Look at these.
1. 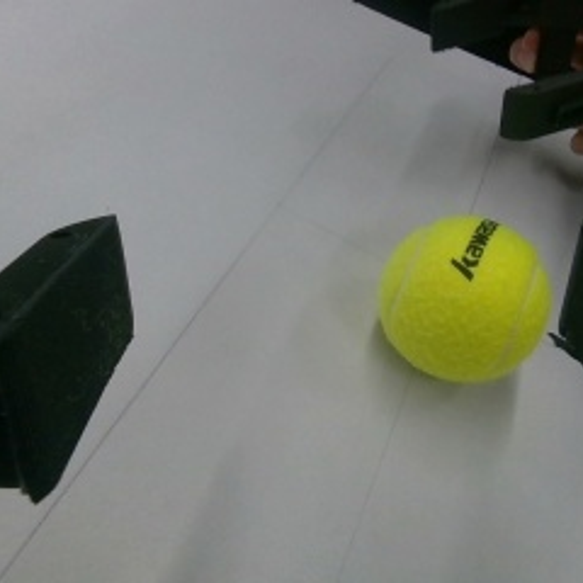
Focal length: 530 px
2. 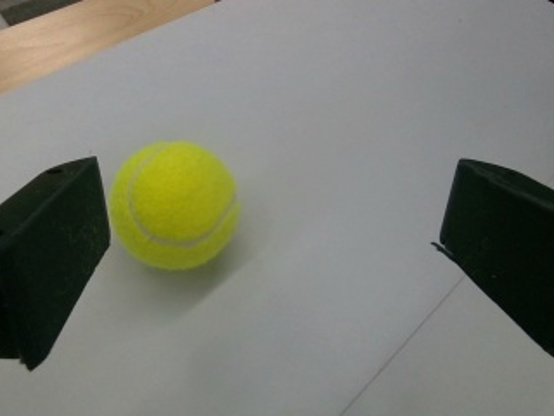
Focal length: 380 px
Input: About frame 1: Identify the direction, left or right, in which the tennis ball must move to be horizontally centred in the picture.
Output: Left.
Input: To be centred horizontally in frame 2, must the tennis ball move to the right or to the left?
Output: Right.
